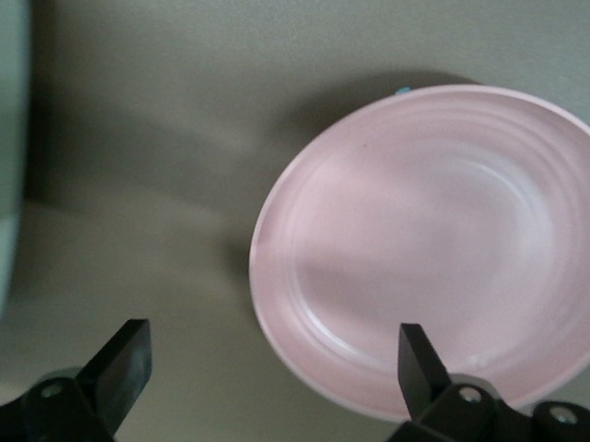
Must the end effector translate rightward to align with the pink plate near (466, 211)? yep
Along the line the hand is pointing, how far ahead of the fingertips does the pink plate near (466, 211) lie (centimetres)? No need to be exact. About 7 cm, forward only.
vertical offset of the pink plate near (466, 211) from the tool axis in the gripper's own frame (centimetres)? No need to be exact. Move the gripper 4 cm up.
